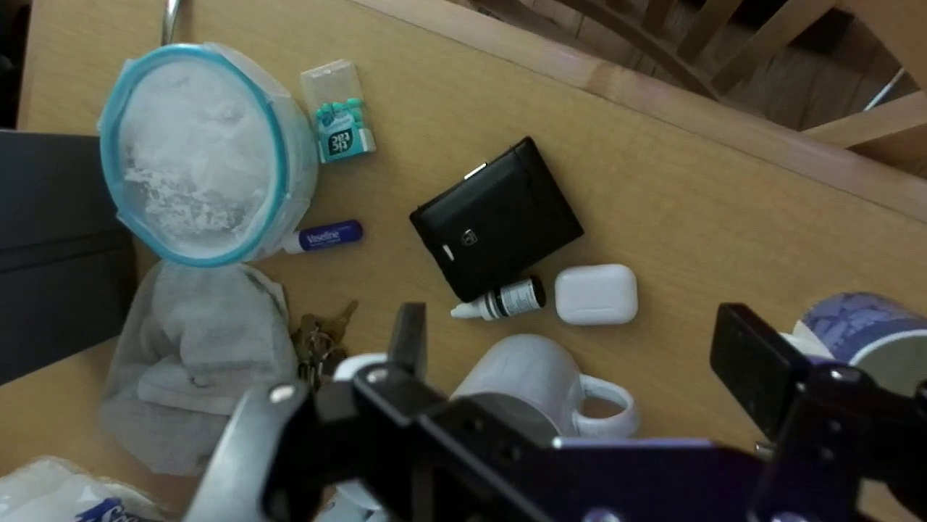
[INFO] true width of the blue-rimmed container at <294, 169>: 15.9 cm
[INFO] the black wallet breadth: 10.6 cm
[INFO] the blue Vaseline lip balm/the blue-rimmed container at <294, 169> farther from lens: the blue Vaseline lip balm
